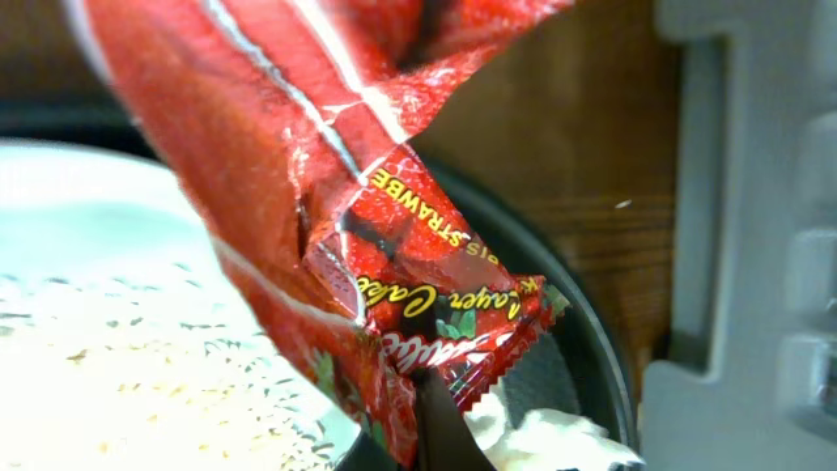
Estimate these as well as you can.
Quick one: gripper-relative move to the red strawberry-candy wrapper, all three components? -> Left 0.033 meters / up 0.058 meters / forward 0.040 meters.
